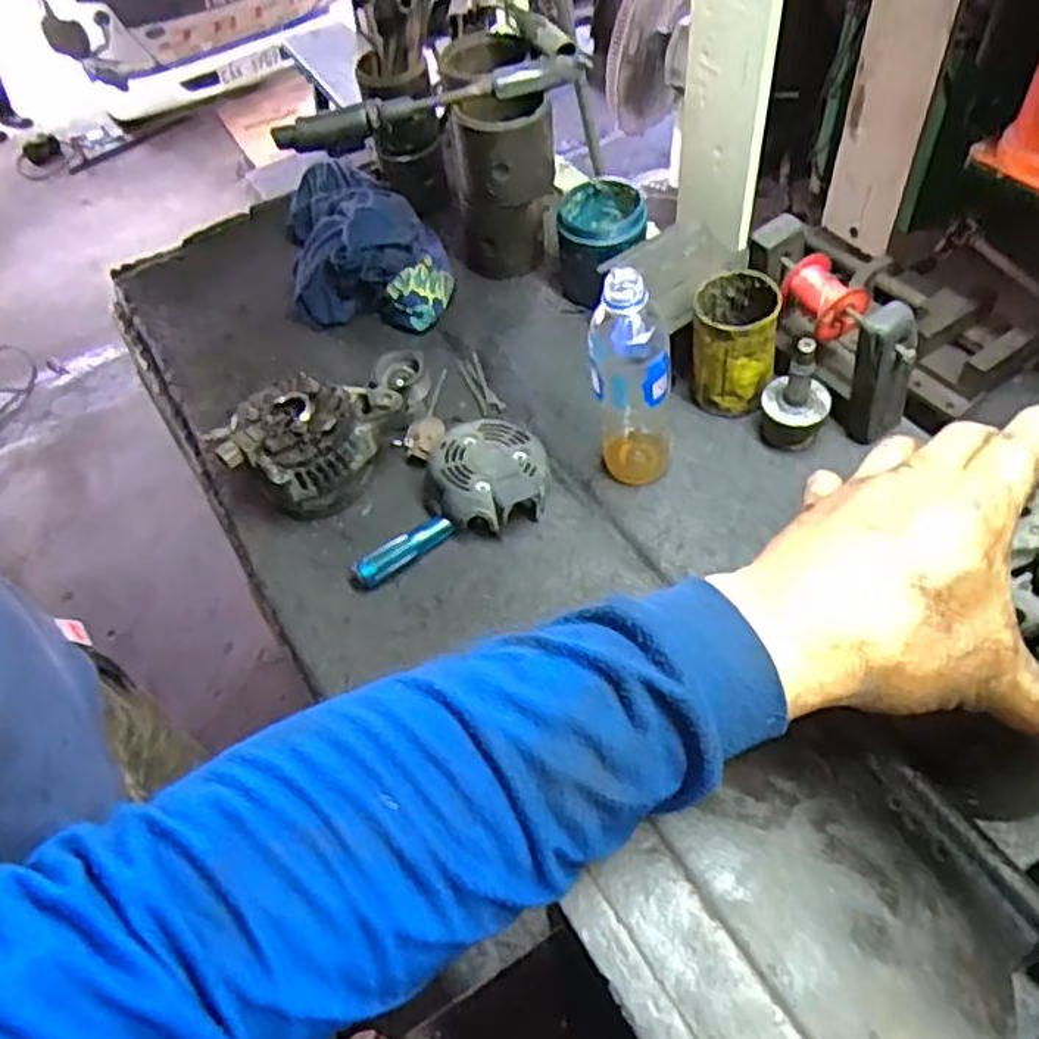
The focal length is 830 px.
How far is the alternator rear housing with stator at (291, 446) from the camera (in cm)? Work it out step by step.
Endpoints: (387, 388), (292, 515)
Physical size ≈ 14.7 cm
Size in the image = √((387 − 292)² + (515 − 388)²) = 159 px
Distance = focal length × physical size ÷ size in the image = 830 × 14.7 ÷ 159 = 76.7 cm
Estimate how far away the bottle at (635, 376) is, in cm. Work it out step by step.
Endpoints: (622, 266), (637, 486)
Physical size ≈ 18.3 cm
Size in the image = √((637 − 622)² + (486 − 266)²) = 221 px
Distance = focal length × physical size ÷ size in the image = 830 × 18.3 ÷ 221 = 68.7 cm
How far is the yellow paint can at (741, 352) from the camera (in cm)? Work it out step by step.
Endpoints: (743, 270), (726, 416)
Physical size ≈ 13.7 cm
Size in the image = √((743 − 726)² + (416 − 270)²) = 147 px
Distance = focal length × physical size ÷ size in the image = 830 × 13.7 ÷ 147 = 77.4 cm
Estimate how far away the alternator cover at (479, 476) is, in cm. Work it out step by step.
Endpoints: (425, 476), (548, 476)
Physical size ≈ 11.2 cm
Size in the image = 548 − 425 = 123 px
Distance = focal length × physical size ÷ size in the image = 830 × 11.2 ÷ 123 = 75.6 cm
